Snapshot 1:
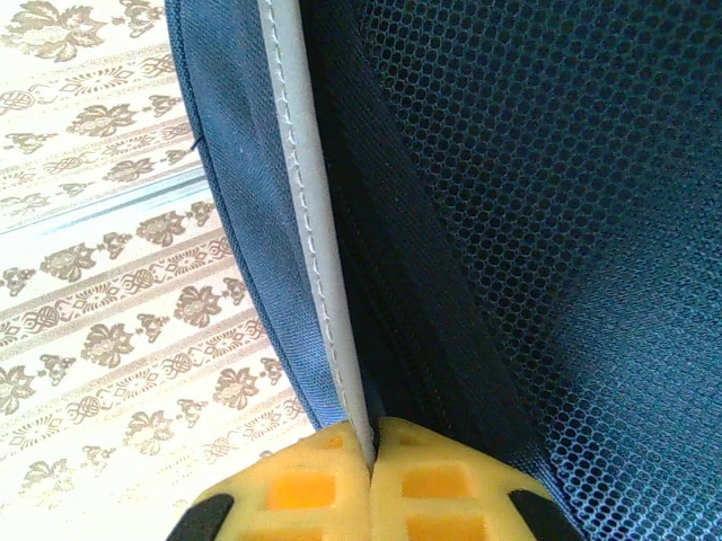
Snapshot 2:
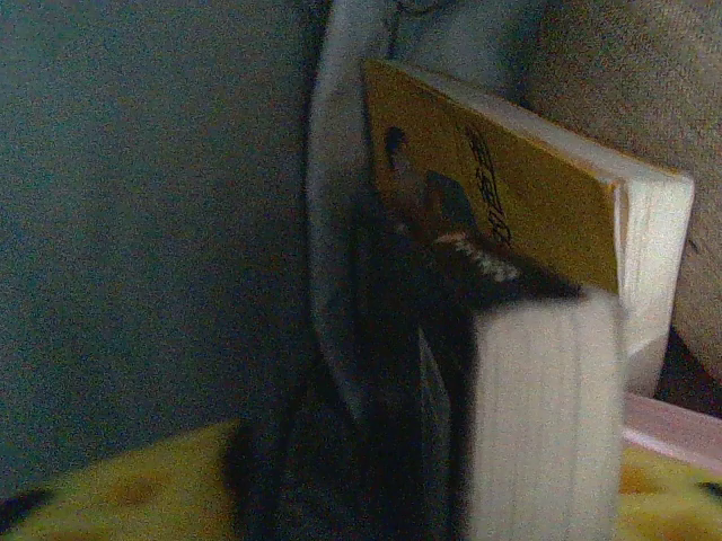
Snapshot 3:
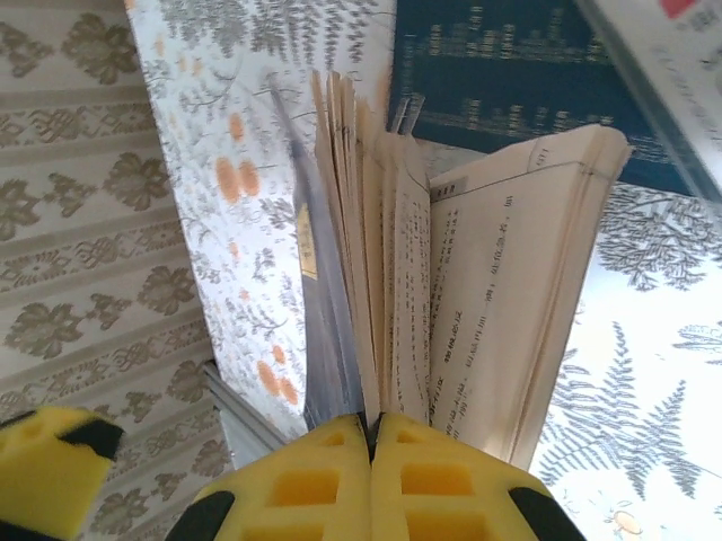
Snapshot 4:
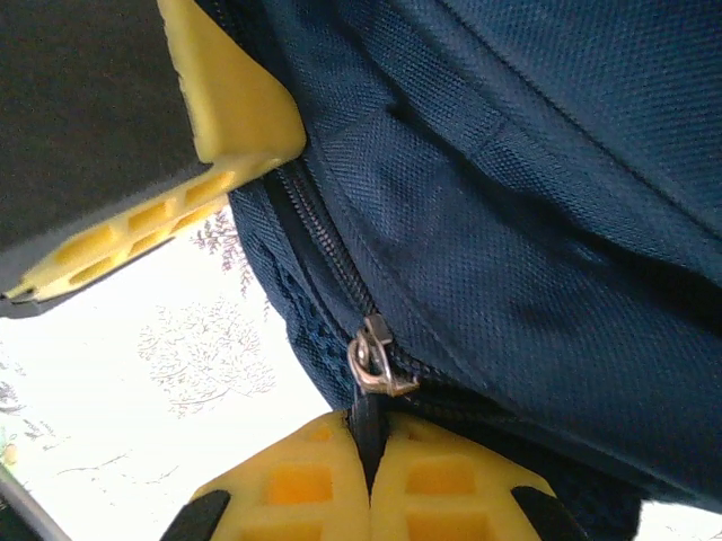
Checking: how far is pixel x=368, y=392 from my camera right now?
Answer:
roughly 9.2 centimetres
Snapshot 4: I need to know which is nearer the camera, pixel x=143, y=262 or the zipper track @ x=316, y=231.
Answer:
the zipper track @ x=316, y=231
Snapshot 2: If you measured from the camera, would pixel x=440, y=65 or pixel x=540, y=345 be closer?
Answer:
pixel x=540, y=345
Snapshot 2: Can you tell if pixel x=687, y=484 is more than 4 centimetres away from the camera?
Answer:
yes
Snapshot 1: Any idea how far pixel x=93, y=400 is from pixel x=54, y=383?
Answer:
roughly 5.6 centimetres
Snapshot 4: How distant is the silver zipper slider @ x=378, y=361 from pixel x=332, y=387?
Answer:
roughly 3.1 centimetres
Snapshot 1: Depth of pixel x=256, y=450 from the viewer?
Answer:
roughly 68.3 centimetres
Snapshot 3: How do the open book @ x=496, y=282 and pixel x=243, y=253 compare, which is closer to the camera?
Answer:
the open book @ x=496, y=282
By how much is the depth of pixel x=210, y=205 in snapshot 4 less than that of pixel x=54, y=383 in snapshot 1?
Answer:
51.2 centimetres
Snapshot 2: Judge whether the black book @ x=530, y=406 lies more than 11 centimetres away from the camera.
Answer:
no
